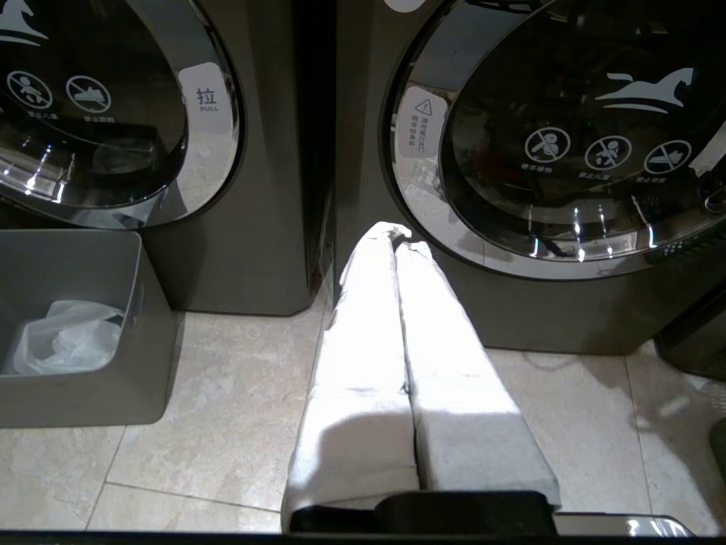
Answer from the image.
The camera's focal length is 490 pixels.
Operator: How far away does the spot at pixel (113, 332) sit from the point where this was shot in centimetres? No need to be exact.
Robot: About 89 cm.
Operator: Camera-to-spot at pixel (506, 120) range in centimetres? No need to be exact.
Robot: About 61 cm.
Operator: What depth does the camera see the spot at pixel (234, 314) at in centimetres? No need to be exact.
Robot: About 109 cm.
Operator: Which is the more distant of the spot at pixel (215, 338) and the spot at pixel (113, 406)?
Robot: The spot at pixel (215, 338).
